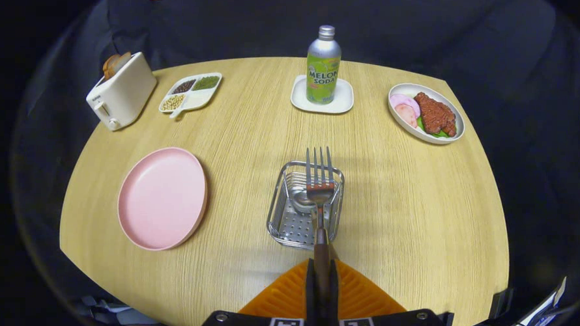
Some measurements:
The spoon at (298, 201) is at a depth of 0.284 m.
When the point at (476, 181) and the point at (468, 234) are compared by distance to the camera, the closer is the point at (468, 234).
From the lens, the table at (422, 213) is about 0.293 m away.
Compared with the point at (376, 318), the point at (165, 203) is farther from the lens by 0.277 m.
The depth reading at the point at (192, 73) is 0.593 m.
